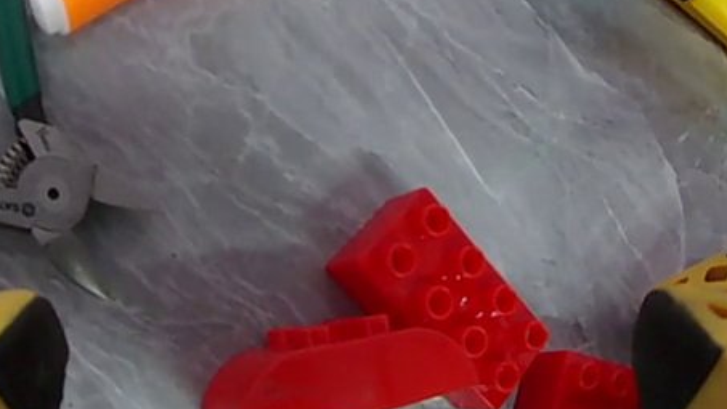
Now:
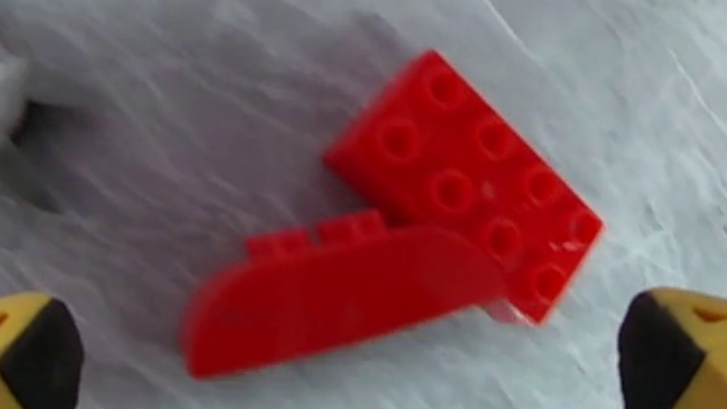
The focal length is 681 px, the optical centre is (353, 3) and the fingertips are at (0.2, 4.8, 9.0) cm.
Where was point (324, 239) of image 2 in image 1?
[344, 334]
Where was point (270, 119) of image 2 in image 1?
[285, 233]
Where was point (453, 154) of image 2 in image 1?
[442, 273]
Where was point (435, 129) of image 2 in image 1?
[429, 252]
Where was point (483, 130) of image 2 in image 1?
[464, 255]
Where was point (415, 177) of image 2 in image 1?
[413, 289]
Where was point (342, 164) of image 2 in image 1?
[344, 274]
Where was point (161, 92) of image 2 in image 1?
[197, 202]
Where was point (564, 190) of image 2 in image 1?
[520, 305]
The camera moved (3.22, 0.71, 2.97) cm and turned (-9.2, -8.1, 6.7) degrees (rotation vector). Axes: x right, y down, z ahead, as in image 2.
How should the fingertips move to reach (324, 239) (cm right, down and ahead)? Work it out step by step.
In image 1: (344, 334)
Lens distortion: small
Corrected for the turn = (344, 334) rotated by (9.2, 8.1, -6.7) degrees = (469, 204)
Parallax in x = 469 − 324 = 145 px
Pixels from centre = 469 − 353 = 116 px
Depth = (focal length × move right − pixels from centre × move ahead) / parallax = (681 × 3.22 − 116 × 2.97) / 145 = (2192.82 − 344.52) / 145 = 1848.3 / 145 = 12.7 cm
Right of the camera ≈ -0.6 cm
Down from the camera ≈ 4.6 cm
From the fingertips = (right, down, depth) − fingertips = (-0.6, 4.6, 12.7) − (0.2, 4.8, 9.0) = (-0.8, -0.2, 3.7) cm
Between the fingers? no
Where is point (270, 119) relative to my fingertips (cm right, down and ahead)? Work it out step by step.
In image 1: (285, 233)
Lens distortion: small
Corrected for the turn = (285, 233) rotated by (9.2, 8.1, -6.7) degrees = (402, 117)
Parallax in x = 402 − 270 = 132 px
Pixels from centre = 402 − 353 = 49 px
Depth = (focal length × move right − pixels from centre × move ahead) / parallax = (681 × 3.22 − 49 × 2.97) / 132 = (2192.82 − 145.53) / 132 = 2047.29 / 132 = 15.5 cm
Right of the camera = (x − centre x) × depth / focal length = (270 − 353) × 15.5 / 681 = -1.9 cm
Down from the camera = (y − centre y) × depth / focal length = (119 − 3) × 15.5 / 681 = 2.6 cm
From the fingertips = (right, down, depth) − fingertips = (-1.9, 2.6, 15.5) − (0.2, 4.8, 9.0) = (-2.1, -2.2, 6.5) cm
Between the fingers? no
